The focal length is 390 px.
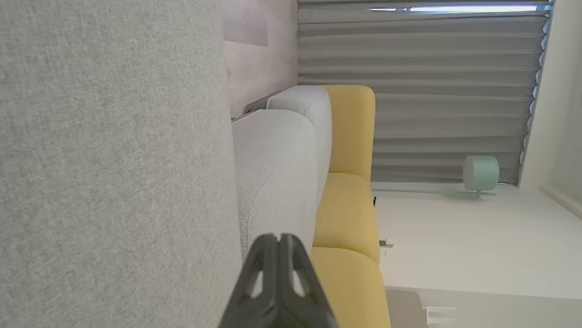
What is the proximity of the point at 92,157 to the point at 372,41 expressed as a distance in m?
3.623

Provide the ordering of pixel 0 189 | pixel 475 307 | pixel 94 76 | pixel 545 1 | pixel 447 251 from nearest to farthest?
pixel 0 189 < pixel 94 76 < pixel 475 307 < pixel 447 251 < pixel 545 1

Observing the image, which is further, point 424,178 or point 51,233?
point 424,178

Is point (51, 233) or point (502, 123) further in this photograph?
point (502, 123)

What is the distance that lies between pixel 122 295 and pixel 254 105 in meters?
1.877

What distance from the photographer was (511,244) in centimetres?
245.9

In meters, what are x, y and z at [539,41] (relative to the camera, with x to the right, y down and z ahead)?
(2.029, -0.994, 3.369)

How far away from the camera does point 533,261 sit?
7.305 ft

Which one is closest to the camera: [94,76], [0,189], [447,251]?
[0,189]

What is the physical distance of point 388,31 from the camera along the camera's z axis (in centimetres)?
351.3

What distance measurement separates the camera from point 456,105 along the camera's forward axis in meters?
3.570

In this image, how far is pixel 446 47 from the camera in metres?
3.479

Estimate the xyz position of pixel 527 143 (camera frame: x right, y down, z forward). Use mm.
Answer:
(2062, -173, 3509)

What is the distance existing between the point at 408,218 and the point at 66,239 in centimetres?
293.1

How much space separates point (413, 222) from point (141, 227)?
2.797m

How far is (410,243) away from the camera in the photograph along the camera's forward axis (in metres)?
2.480

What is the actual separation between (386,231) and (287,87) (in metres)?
1.287

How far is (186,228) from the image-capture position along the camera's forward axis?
255 mm

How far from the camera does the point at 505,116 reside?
354.1 cm

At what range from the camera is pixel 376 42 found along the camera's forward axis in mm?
3545

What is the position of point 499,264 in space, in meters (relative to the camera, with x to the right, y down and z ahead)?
(1.184, 0.571, 2.187)

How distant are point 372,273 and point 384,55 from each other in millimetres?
2464

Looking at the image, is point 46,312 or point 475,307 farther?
point 475,307
